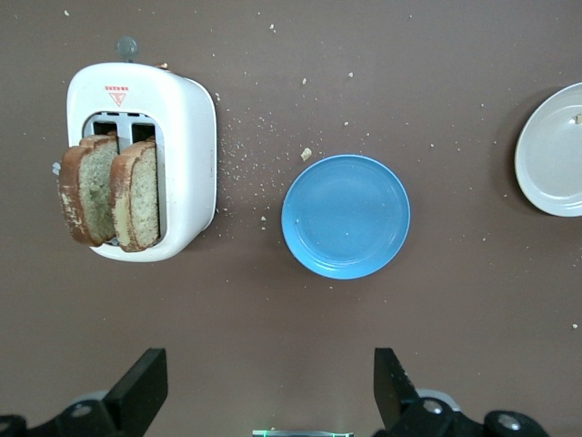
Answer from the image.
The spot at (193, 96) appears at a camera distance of 425mm.
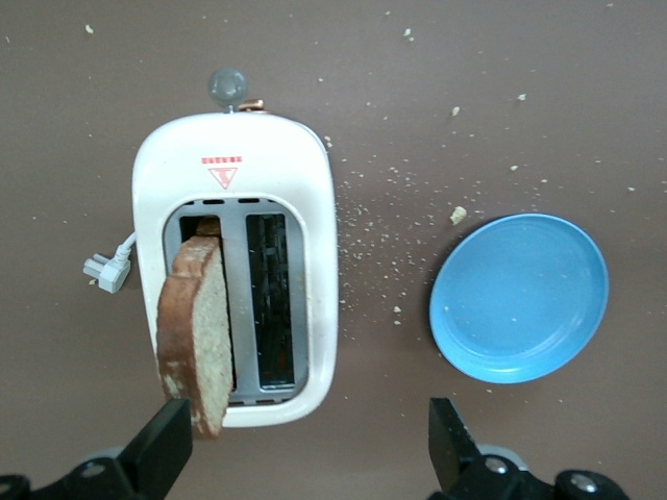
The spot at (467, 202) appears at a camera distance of 423mm.
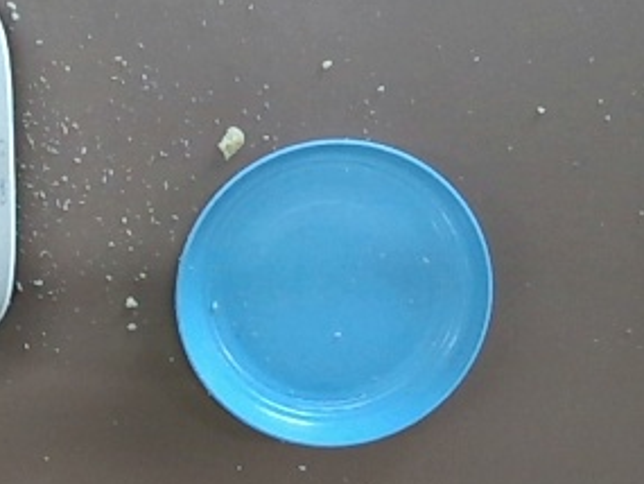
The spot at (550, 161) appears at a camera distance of 580mm.
